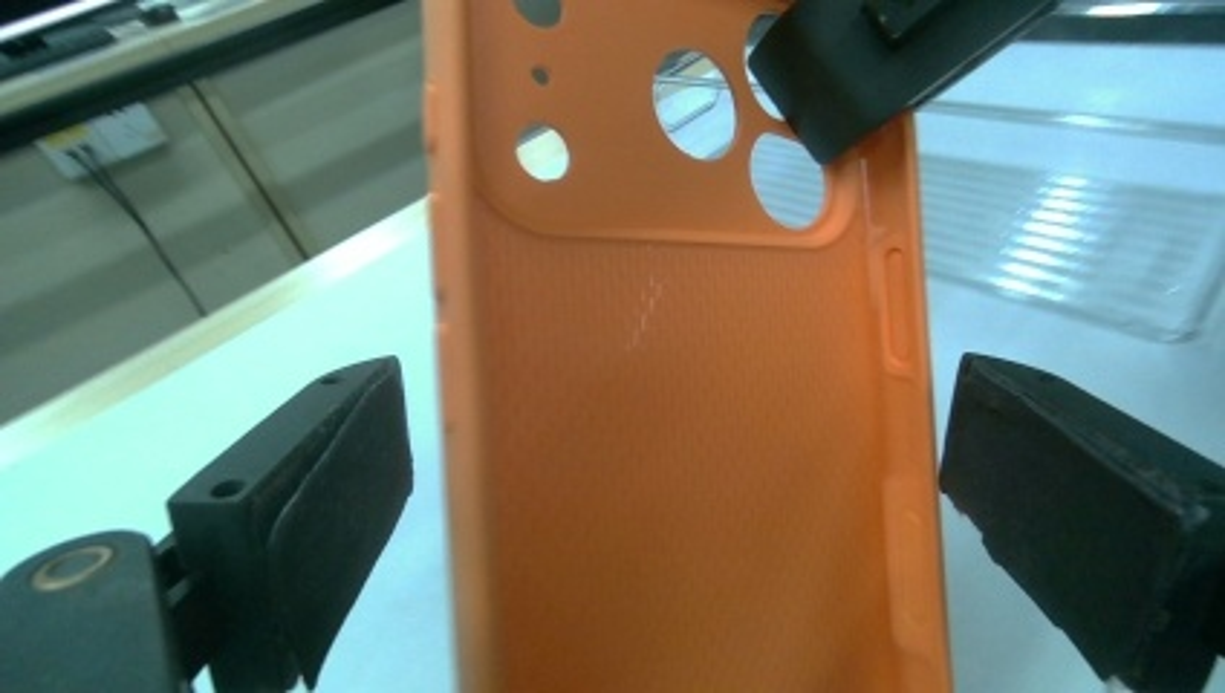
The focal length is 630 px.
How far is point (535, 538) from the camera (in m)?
0.08
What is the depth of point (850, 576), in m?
0.09
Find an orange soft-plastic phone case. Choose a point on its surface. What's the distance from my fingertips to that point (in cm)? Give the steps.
Where the fingertips would meet: at (666, 388), depth ≈ 11.4 cm
Orange soft-plastic phone case: at (686, 382), depth ≈ 9.2 cm
Forward = object depth − fingertip depth = 9.2 − 11.4 = -2.2 cm
Right of the fingertips ≈ 0.1 cm
Down from the fingertips ≈ -0.2 cm
Total distance = √(forward² + right² + down²) = √((-2.2)² + 0.1² + (-0.2)²) = 2.2 cm
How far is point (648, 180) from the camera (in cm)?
9.4
